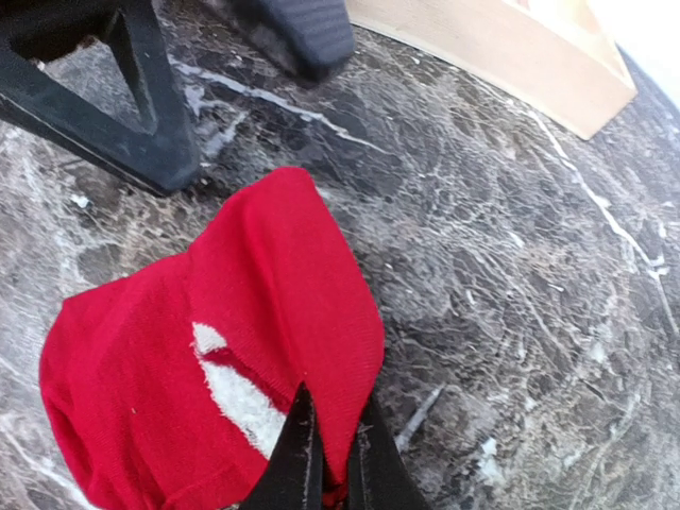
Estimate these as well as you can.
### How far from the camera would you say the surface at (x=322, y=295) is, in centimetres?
about 8.1 centimetres

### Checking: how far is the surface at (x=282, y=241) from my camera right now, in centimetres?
about 8.7 centimetres

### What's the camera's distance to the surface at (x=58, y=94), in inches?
about 2.5 inches

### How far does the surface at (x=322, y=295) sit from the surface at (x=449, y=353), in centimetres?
about 6.6 centimetres

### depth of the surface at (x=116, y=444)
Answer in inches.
about 3.2 inches

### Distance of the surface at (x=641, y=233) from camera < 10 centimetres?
nope

